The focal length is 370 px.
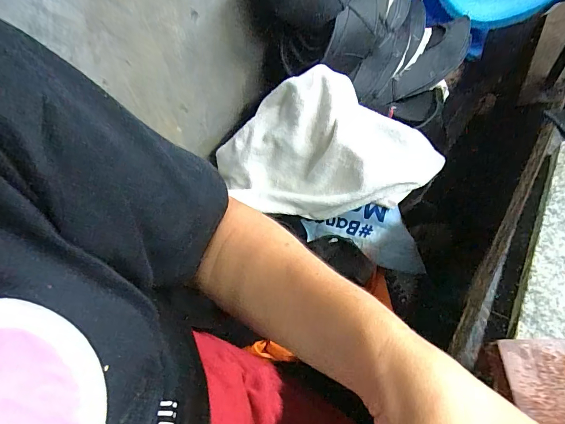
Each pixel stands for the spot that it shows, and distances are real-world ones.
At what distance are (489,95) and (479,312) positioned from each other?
70.1 centimetres

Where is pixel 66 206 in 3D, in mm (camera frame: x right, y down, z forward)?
(-104, -2, 190)

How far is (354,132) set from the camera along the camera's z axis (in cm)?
50.8

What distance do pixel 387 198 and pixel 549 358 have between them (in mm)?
336

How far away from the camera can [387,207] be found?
52.3 centimetres

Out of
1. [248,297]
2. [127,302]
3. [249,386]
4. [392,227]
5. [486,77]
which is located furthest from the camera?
[486,77]

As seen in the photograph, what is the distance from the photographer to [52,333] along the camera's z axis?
18.5 cm

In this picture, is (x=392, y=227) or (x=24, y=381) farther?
(x=392, y=227)

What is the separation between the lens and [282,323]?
0.24m

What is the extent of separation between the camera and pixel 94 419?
7.77 inches

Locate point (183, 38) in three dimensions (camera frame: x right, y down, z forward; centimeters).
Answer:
(-13.6, -24.3, 55.0)

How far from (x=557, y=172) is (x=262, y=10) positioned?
1.598 feet

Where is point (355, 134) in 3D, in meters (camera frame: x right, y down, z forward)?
(0.104, -0.106, 0.507)

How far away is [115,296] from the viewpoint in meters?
0.22

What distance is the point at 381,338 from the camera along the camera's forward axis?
0.17 meters

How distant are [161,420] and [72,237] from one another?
14.2 centimetres

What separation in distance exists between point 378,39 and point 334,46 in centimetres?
9.7

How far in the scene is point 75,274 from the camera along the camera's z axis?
0.20m

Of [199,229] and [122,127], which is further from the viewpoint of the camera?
[199,229]

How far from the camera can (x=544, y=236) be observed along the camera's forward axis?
0.916ft

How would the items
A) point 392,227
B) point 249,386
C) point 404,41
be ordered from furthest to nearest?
1. point 404,41
2. point 392,227
3. point 249,386

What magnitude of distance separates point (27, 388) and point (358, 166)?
426 millimetres
